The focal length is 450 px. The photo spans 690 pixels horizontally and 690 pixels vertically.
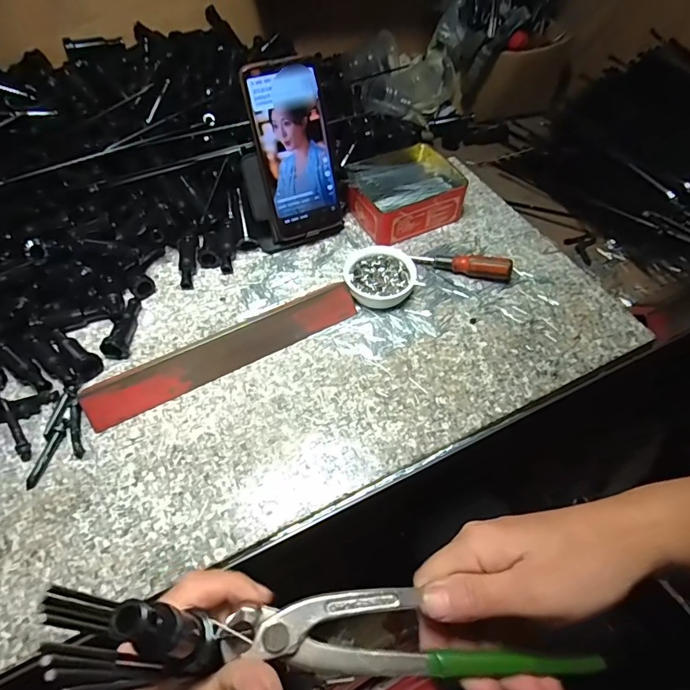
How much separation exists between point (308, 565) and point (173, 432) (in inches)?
8.20

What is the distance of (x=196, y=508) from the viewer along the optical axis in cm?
35.2

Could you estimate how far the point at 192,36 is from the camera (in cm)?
58.6

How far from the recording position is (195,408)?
0.404 metres

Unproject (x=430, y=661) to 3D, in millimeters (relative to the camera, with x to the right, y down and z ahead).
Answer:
(43, 160, 230)

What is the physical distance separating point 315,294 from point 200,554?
0.252 m

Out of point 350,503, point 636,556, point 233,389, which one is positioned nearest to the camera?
point 636,556

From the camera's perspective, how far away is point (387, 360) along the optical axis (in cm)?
43.4

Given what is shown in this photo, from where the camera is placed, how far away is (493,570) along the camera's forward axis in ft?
0.752

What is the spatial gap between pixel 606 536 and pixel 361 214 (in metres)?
0.411

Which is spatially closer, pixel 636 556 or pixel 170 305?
pixel 636 556

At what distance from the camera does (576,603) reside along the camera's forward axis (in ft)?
0.687

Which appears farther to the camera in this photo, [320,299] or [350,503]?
[320,299]

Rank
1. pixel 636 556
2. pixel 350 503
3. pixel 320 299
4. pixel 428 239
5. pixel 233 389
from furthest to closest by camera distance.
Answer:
pixel 428 239
pixel 320 299
pixel 233 389
pixel 350 503
pixel 636 556

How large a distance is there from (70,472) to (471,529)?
317mm

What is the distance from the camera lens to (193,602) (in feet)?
0.721

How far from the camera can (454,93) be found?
705 millimetres

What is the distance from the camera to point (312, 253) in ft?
1.715

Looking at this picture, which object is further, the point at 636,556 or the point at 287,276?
the point at 287,276

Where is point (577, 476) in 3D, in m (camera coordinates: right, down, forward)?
(0.417, 0.236, 0.812)

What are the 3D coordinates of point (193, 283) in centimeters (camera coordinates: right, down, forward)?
(-16.5, -6.7, 49.3)

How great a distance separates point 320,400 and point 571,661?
0.819 feet

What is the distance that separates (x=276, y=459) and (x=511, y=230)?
388mm
